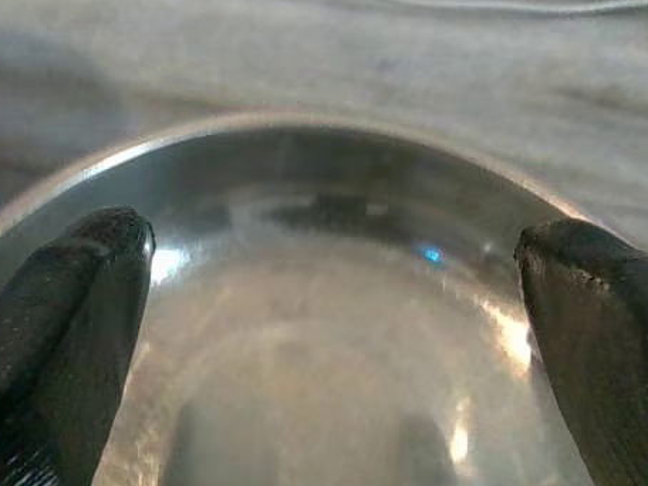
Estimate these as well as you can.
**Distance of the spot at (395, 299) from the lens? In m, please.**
0.140 m.

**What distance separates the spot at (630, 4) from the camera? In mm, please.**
239 mm.

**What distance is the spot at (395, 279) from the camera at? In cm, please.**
14.2 cm.

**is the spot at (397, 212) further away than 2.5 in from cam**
Yes.

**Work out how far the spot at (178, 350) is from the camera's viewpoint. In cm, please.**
12.9 cm.

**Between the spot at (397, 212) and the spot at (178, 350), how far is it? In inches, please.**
2.4 in.

